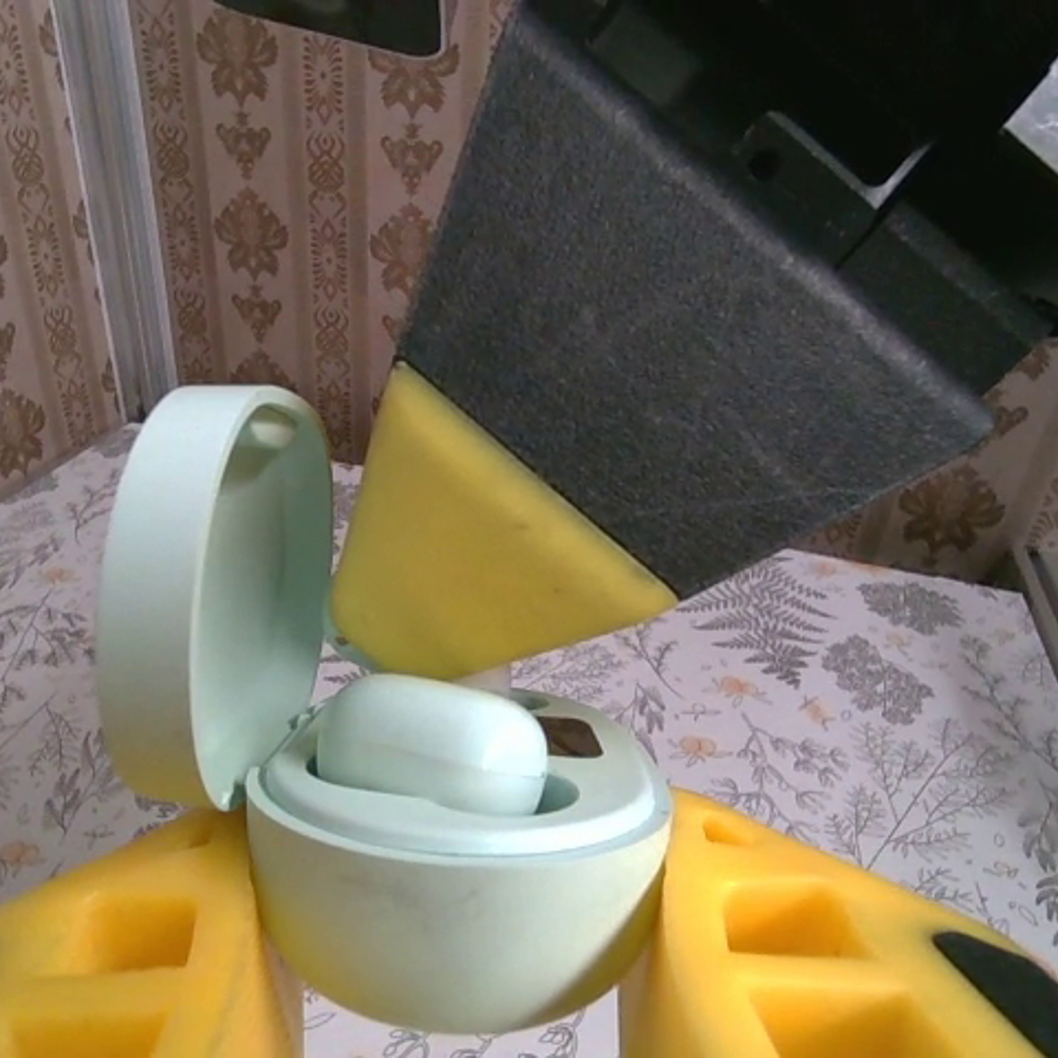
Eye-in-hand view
<question>Which direction, right or left, must x grow across the image so that the seated earbud near (459, 748) gets a larger x than the lid?</question>
<answer>right</answer>
<question>If I poke the right side of the lid, as seen in the image, does it move closer to the seated earbud near (459, 748)?</question>
<answer>no</answer>
